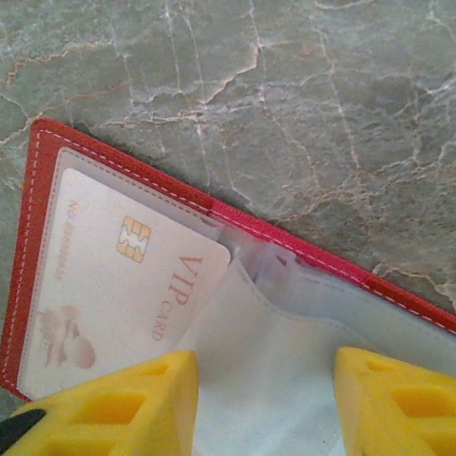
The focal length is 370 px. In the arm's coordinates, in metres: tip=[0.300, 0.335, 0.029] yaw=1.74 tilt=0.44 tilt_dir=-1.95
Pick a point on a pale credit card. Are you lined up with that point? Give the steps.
Pale credit card: at (127, 275)
Where the gripper would land: (267, 359)
Offset right in the picture ≈ -0.044 m
Offset up in the picture ≈ 0.017 m
Picture right, in the arm's axes = (cos(yaw), sin(yaw)) = (cos(1.74), sin(1.74)) = (-0.168, 0.986)
Picture up, in the arm's axes = (-sin(yaw), cos(yaw)) = (-0.986, -0.168)
Move = offset right * picture right + offset up * picture up = -0.044 * (-0.168, 0.986) + 0.017 * (-0.986, -0.168) = (-0.009, -0.046) m
Target = tip + move = (0.300, 0.335) + (-0.009, -0.046) = (0.291, 0.289) m
Length of the move = sqrt((-0.009)^2 + (-0.046)^2) = 0.047 m
Lined up (within 0.02 m)? 0.047 >= 0.02, so no
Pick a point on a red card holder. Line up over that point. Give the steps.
Red card holder: at (48, 135)
Where the gripper would land: (267, 359)
Offset right in the picture ≈ -0.069 m
Offset up in the picture ≈ 0.057 m
Picture right, in the arm's axes = (cos(yaw), sin(yaw)) = (cos(1.74), sin(1.74)) = (-0.168, 0.986)
Picture up, in the arm's axes = (-sin(yaw), cos(yaw)) = (-0.986, -0.168)
Move = offset right * picture right + offset up * picture up = -0.069 * (-0.168, 0.986) + 0.057 * (-0.986, -0.168) = (-0.045, -0.078) m
Target = tip + move = (0.300, 0.335) + (-0.045, -0.078) = (0.255, 0.257) m
Length of the move = sqrt((-0.045)^2 + (-0.078)^2) = 0.090 m
Already lined up (within 0.02 m)? 0.090 >= 0.02, so no
